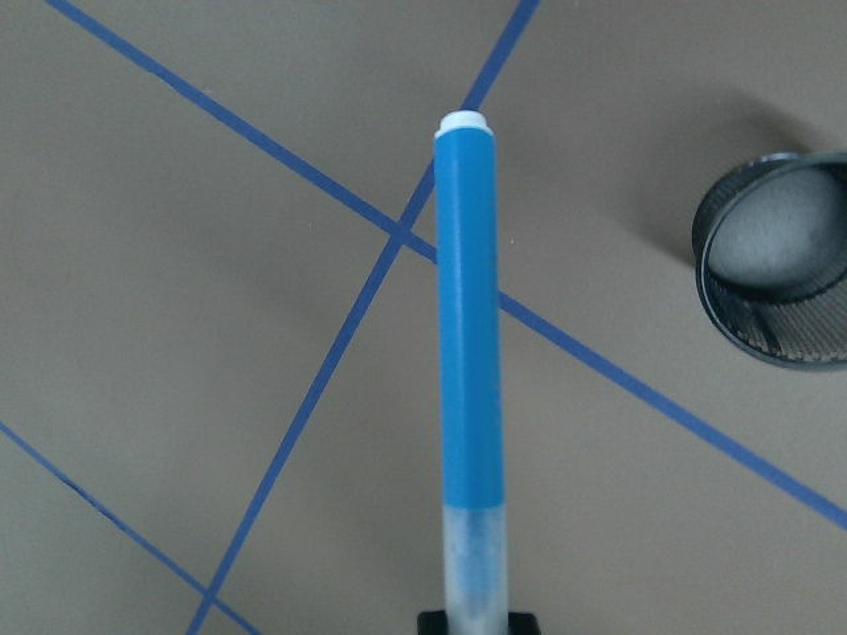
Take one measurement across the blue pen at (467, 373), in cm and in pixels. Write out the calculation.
True size ≈ 1.3 cm
Endpoints: (440, 374), (497, 372)
Apparent size = sqrt((497 - 440)^2 + (374 - 372)^2) = 57 px
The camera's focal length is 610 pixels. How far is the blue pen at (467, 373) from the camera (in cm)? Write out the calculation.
Depth = focal length * true size / apparent size = 610 * 1.3 / 57 = 13.9 cm
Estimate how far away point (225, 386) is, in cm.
49.1
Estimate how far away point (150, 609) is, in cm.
60.7
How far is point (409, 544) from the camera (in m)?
0.471
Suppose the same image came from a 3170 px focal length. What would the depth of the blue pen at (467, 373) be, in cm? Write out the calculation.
Depth = focal length * true size / apparent size = 3170 * 1.3 / 57 = 72.3 cm
